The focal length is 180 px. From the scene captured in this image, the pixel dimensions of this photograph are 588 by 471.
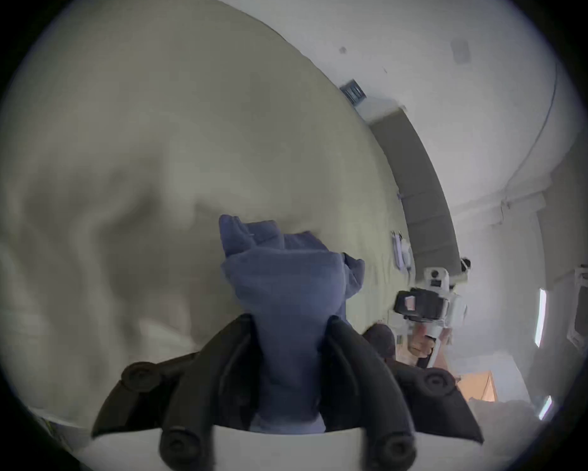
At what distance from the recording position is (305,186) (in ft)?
0.845

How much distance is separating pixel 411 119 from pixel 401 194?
826 millimetres

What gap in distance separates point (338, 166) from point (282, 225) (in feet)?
0.838

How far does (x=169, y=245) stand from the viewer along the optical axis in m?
0.111

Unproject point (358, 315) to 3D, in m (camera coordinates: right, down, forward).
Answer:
(0.128, 0.156, 0.316)

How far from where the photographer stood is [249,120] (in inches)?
7.74

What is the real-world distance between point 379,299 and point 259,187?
41.9 cm

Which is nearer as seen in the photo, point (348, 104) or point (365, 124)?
point (348, 104)

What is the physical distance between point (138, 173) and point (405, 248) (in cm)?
94.6

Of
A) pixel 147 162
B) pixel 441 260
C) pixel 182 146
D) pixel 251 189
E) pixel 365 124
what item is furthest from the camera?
pixel 365 124

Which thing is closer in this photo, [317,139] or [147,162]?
[147,162]

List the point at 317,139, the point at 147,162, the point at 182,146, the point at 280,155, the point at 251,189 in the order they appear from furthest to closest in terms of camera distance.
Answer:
the point at 317,139 → the point at 280,155 → the point at 251,189 → the point at 182,146 → the point at 147,162

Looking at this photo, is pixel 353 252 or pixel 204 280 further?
pixel 353 252

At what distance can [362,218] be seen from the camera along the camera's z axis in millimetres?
425

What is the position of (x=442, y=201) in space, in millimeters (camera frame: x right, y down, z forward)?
(816, -187, 757)

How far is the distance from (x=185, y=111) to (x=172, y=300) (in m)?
0.175

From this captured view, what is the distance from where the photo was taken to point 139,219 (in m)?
0.096

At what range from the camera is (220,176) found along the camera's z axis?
0.507 ft

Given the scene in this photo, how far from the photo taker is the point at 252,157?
19.0 cm

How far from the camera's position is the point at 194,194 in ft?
0.434

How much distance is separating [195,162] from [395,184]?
1050 millimetres

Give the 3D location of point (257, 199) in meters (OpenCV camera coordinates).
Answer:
(-0.039, -0.038, 0.184)

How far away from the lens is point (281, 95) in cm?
27.4
